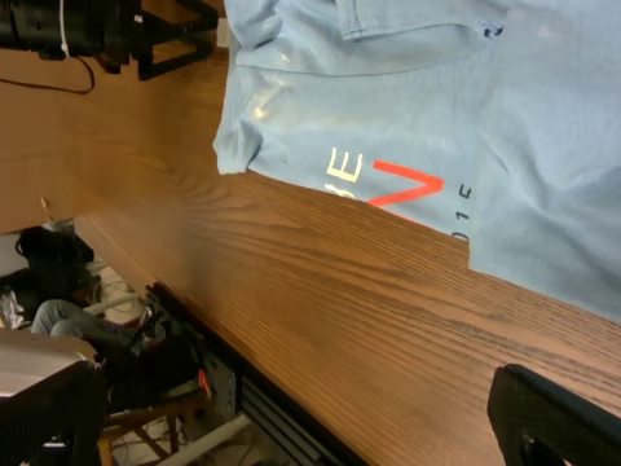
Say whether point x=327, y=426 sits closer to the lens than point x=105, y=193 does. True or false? true
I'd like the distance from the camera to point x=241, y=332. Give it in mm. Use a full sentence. The picture puts point x=241, y=332 at a depth of 511 mm.
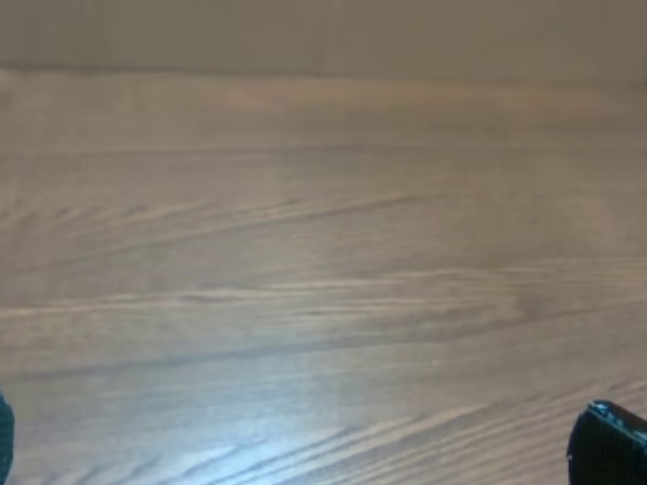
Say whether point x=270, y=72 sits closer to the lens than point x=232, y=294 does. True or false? false
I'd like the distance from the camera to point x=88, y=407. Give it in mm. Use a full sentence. The picture puts point x=88, y=407 at a depth of 512 mm.
